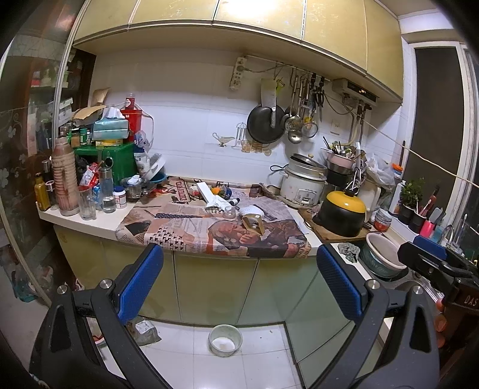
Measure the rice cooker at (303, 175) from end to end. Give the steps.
Physical size ≈ 28.4 cm
Edge pixels: (293, 207), (310, 158)
Apparent size = √((310 - 293)² + (207 - 158)²) = 52 px
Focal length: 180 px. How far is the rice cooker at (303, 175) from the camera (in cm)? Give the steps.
Distance = focal length × physical size / apparent size = 180 × 28.4 / 52 = 98.3 cm
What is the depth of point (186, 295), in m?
0.764
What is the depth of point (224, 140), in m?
1.051
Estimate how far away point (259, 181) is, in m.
1.178
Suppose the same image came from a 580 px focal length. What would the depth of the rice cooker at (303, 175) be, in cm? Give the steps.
Distance = focal length × physical size / apparent size = 580 × 28.4 / 52 = 316.8 cm
